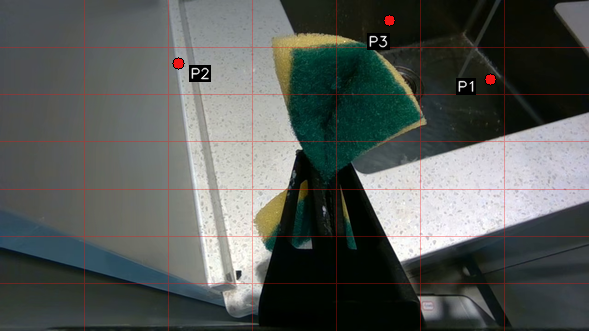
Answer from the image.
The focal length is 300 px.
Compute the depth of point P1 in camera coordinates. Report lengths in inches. 27.7
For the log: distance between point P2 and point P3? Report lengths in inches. 19.9
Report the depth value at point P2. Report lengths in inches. 14.4
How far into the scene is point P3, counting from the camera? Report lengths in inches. 26.1
